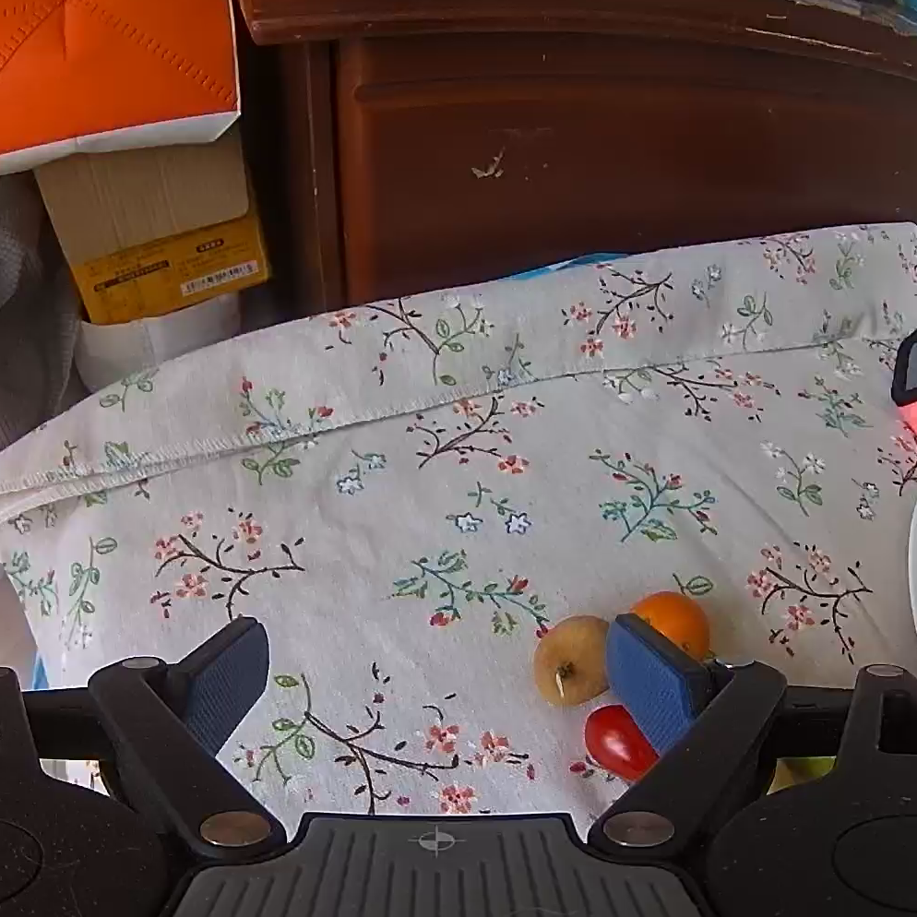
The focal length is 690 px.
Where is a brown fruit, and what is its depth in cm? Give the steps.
Position in the image: (568, 660)
Edges: (569, 707), (570, 617)
Apparent size = √((570 − 569)² + (707 − 617)²) = 90 px
Real size ≈ 2.8 cm
Depth = focal length × real size ÷ apparent size = 690 × 2.8 ÷ 90 = 21.5 cm
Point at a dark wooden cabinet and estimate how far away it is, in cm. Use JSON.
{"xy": [624, 139], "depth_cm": 28.8}
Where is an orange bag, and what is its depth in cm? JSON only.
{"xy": [69, 10], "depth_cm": 24.4}
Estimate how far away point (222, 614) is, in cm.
22.7
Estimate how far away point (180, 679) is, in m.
0.10
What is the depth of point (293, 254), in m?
0.39
